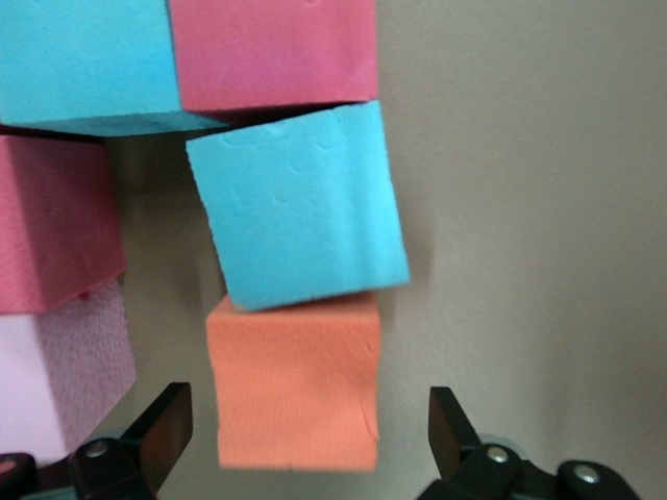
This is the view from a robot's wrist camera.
Along the viewing direction, how far away is the tilted light blue block at (297, 209)?
Answer:
approx. 12.7 cm
Along the viewing direction, how far away is the orange block at (295, 380)?
Answer:
approx. 13.7 cm
Along the viewing direction, how far away is pixel (40, 472)?
Answer:
approx. 10.3 cm
Along the viewing direction, how far away is pixel (440, 431)?
Answer:
approx. 13.5 cm
